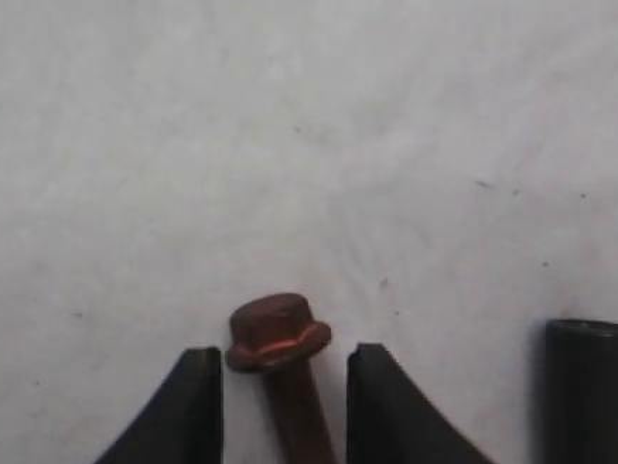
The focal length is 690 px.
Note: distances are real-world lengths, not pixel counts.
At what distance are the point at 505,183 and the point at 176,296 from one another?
73 millimetres

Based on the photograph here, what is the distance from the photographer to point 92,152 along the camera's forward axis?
0.134 m

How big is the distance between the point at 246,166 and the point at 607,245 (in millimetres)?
81

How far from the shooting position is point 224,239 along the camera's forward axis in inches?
5.49

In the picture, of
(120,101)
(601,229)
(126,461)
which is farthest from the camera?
(601,229)

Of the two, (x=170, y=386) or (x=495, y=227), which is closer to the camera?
(x=170, y=386)

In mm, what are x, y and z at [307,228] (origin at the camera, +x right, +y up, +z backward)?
(0, 1, -142)

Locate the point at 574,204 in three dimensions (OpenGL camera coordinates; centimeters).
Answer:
(5.8, 0.6, -15.3)

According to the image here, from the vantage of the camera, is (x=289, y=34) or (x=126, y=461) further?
(x=289, y=34)

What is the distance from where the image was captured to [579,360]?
0.141m

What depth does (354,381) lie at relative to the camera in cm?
11.4

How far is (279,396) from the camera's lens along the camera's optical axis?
0.137 m

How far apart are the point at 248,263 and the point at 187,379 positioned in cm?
4.0

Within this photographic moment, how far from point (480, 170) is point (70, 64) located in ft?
0.285

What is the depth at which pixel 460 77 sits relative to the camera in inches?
5.78

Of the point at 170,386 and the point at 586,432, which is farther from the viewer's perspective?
the point at 586,432

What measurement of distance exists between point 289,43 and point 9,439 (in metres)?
0.094

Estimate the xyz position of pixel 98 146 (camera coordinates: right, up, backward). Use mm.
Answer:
(-41, 17, -134)

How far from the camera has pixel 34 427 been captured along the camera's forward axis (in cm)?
13.4

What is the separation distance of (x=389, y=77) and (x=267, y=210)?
0.038 metres

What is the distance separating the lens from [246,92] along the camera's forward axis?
13.9cm

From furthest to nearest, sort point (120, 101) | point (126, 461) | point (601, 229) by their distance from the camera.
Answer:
1. point (601, 229)
2. point (120, 101)
3. point (126, 461)

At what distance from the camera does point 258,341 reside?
0.132m
